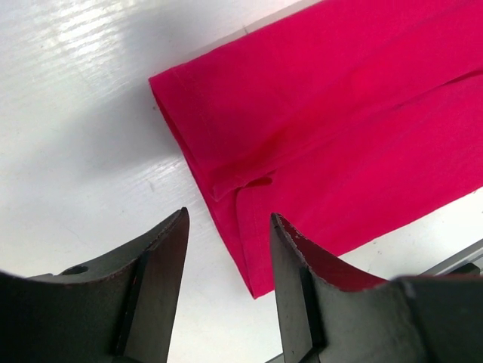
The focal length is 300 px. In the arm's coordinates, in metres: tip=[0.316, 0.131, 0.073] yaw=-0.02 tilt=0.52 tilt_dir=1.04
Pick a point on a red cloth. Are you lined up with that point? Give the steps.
Red cloth: pixel (336, 119)
Going straight down, the gripper lands at: (210, 175)
Error right in the image ~ 0.092 m
Error up in the image ~ 0.033 m
Image right, in the arm's axes = (cos(yaw), sin(yaw)) = (cos(-0.02), sin(-0.02)) = (1.000, -0.020)
Image up, in the arm's axes = (-sin(yaw), cos(yaw)) = (0.020, 1.000)
Move = error right * image right + error up * image up = 0.092 * (1.000, -0.020) + 0.033 * (0.020, 1.000) = (0.093, 0.031) m
Target = tip + move = (0.316, 0.131) + (0.093, 0.031) = (0.409, 0.162) m
Distance to move = sqrt(0.093**2 + 0.031**2) = 0.098 m
Lined up (within 0.02 m)? 0.098 >= 0.02, so no
